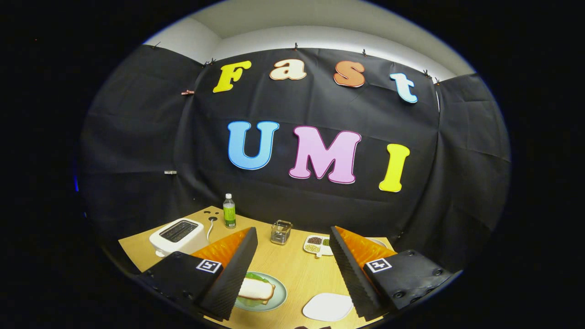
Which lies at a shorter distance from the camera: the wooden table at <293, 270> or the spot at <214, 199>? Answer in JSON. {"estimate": "wooden table at <293, 270>"}
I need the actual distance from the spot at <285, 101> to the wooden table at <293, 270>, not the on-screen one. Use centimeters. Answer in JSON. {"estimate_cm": 94.1}
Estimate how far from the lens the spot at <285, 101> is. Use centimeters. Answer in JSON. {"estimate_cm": 76.9}
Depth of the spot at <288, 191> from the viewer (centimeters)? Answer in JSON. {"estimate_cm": 81.5}
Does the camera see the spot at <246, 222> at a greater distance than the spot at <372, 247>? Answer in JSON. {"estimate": true}
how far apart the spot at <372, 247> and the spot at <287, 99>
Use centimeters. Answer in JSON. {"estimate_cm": 86.9}
